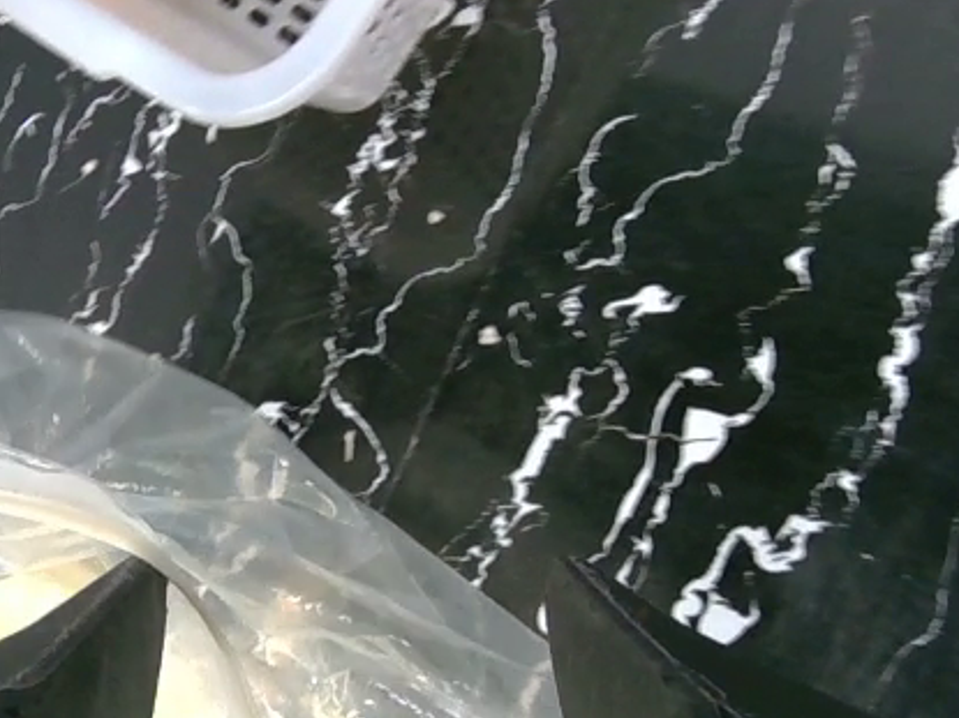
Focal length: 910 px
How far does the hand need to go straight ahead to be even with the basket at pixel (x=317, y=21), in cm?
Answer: ~15.5 centimeters
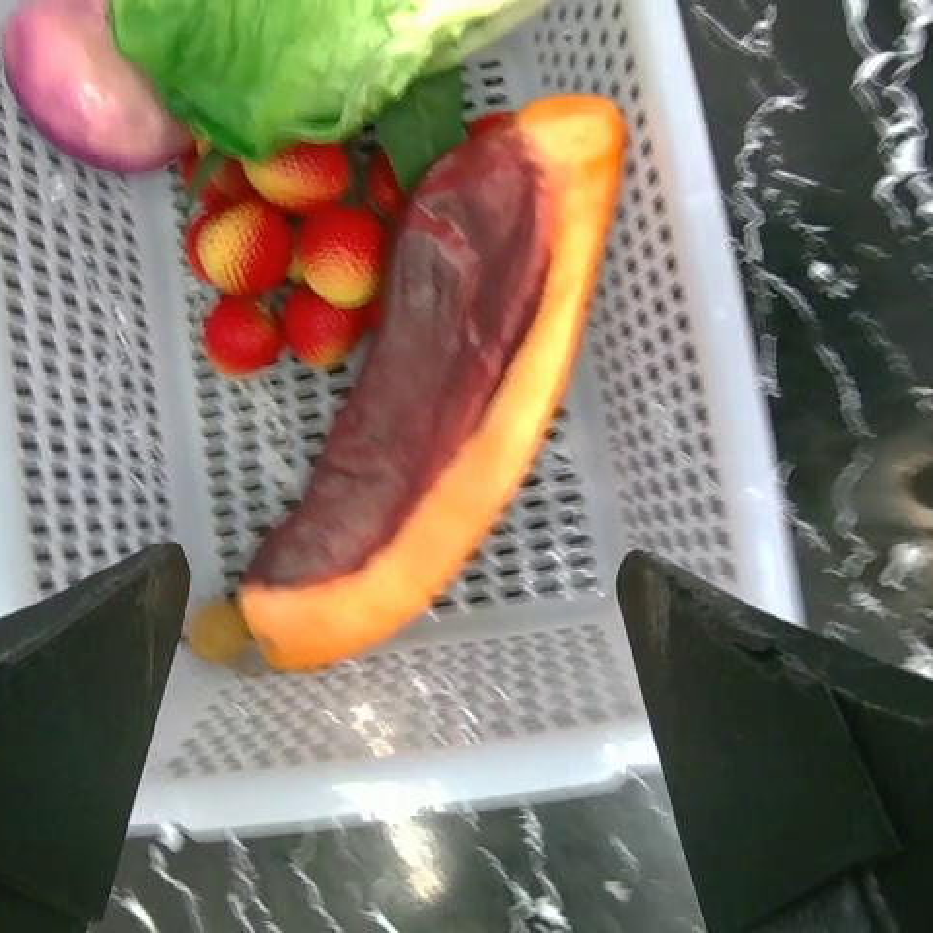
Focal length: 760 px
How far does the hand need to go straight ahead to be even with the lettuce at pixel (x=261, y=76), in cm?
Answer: ~17.2 centimeters
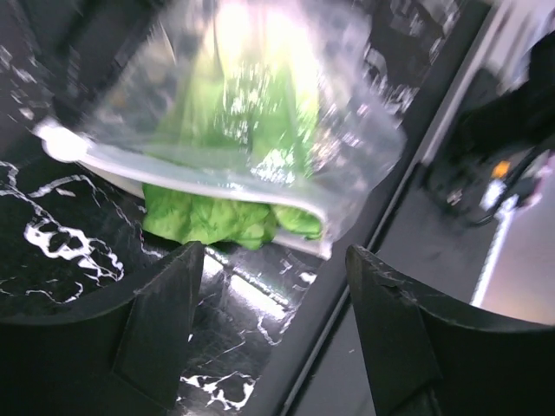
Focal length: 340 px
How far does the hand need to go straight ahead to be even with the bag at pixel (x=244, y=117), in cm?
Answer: ~9.1 centimeters
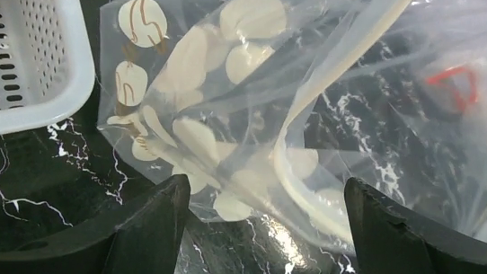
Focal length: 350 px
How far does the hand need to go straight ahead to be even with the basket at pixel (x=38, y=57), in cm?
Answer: ~15.1 centimeters
